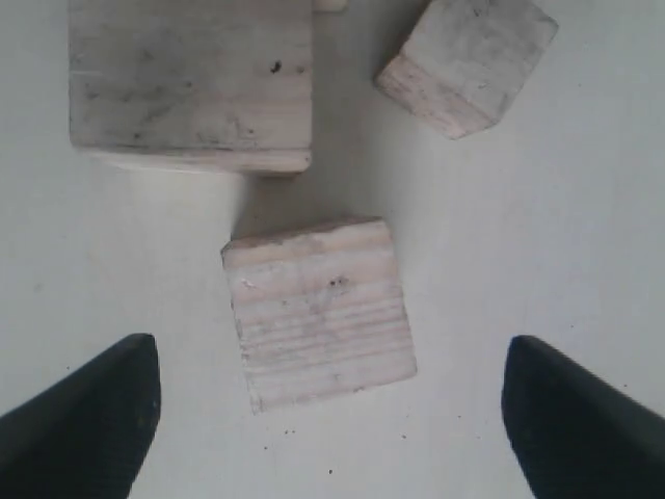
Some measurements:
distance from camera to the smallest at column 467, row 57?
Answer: The image puts the smallest at column 467, row 57 at a depth of 16.4 cm.
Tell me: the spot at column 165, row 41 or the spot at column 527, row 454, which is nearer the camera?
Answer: The spot at column 165, row 41 and the spot at column 527, row 454 differ in depth, and the closer of them is the spot at column 527, row 454.
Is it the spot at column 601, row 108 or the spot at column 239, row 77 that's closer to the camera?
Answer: Out of the spot at column 601, row 108 and the spot at column 239, row 77, closest to the camera is the spot at column 239, row 77.
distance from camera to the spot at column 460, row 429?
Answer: The image puts the spot at column 460, row 429 at a depth of 21.0 cm.
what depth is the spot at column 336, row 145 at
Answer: Seen from the camera, the spot at column 336, row 145 lies at a depth of 19.9 cm.
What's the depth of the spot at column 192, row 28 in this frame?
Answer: The spot at column 192, row 28 is at a depth of 12.9 cm.
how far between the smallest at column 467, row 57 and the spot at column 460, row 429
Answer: The segment joining the smallest at column 467, row 57 and the spot at column 460, row 429 has a length of 14.4 cm.
